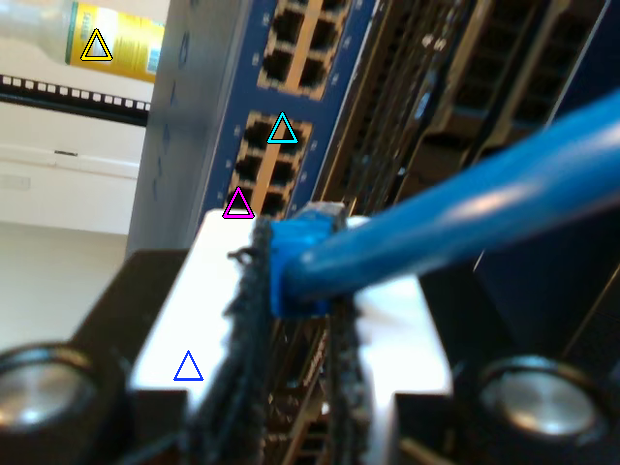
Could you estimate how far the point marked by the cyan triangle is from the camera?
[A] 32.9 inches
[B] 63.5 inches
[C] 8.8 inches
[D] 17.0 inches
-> C
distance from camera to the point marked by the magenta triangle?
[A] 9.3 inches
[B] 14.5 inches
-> A
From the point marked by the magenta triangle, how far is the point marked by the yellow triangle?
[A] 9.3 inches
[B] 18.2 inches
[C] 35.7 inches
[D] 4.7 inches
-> B
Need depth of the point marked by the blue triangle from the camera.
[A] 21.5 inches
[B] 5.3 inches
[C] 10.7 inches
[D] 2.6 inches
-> D
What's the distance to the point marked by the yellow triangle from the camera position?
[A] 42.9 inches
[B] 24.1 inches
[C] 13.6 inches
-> B
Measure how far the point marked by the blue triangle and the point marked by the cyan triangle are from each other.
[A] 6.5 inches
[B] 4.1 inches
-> A
